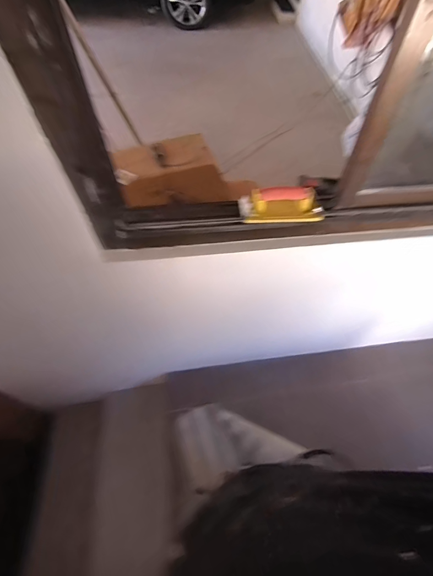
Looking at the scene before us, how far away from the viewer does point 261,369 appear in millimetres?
1611

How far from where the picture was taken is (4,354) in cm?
140.1

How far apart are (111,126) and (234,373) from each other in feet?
6.154

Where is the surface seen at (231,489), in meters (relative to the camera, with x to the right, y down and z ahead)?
(0.022, 0.251, 0.438)

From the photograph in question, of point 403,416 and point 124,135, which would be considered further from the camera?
point 124,135

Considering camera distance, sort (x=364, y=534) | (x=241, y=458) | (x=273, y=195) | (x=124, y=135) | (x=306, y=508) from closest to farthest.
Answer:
1. (x=364, y=534)
2. (x=306, y=508)
3. (x=273, y=195)
4. (x=241, y=458)
5. (x=124, y=135)

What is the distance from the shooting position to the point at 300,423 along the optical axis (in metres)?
1.584

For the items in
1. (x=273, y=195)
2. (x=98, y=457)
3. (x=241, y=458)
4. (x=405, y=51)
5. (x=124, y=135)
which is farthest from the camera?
(x=124, y=135)

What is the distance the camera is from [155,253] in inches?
30.66

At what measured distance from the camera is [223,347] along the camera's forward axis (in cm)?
161.7

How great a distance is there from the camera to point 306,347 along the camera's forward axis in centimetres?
166.4

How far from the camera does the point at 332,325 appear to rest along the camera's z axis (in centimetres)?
167.3

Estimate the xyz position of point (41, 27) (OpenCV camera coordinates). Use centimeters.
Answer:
(-22.3, -33.4, 37.2)

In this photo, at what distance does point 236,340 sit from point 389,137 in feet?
4.032

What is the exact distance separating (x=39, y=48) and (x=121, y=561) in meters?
1.814

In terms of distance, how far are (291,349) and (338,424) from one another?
0.415 m

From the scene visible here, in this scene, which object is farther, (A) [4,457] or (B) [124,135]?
(B) [124,135]

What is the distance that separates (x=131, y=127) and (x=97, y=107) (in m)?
0.356

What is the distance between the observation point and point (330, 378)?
64.29 inches

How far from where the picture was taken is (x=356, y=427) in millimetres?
1591

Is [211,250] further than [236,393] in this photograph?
No

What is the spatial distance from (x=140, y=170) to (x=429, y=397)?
1825 mm

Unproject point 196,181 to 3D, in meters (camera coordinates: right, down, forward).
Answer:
(-0.093, -0.530, 1.463)
